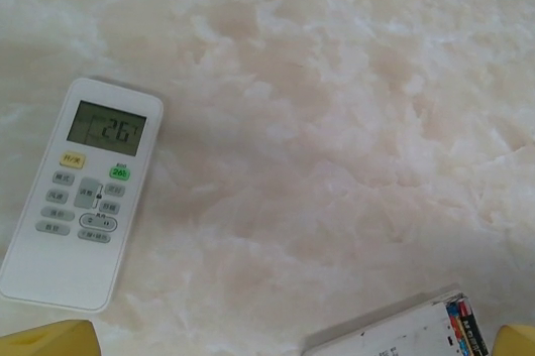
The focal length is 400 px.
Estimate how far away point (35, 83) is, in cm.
24.2
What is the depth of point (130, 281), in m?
0.226
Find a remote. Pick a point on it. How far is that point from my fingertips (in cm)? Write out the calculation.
Where the fingertips would meet: pixel (295, 342), depth: about 9.4 cm
Remote: pixel (62, 260), depth: about 20.4 cm
Forward = object depth - fingertip depth = 20.4 - 9.4 = 11.0 cm
Right of the fingertips: about -12.0 cm
Down from the fingertips: about -0.2 cm
Total distance = sqrt(forward^2 + right^2 + down^2) = sqrt(11.0^2 + (-12.0)^2 + (-0.2)^2) = 16.3 cm
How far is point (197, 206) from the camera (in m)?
0.249
